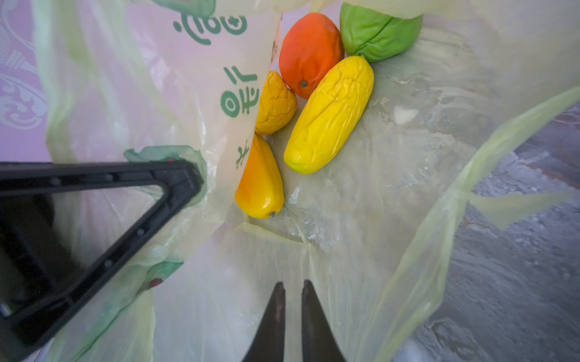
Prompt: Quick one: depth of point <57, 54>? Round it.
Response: That's 3 inches.

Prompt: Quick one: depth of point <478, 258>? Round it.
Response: That's 5 inches.

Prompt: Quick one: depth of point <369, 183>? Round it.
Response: That's 7 inches.

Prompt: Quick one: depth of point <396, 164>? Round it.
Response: That's 7 inches.

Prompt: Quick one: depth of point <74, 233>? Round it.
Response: That's 4 inches.

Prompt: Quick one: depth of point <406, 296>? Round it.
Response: That's 6 inches.

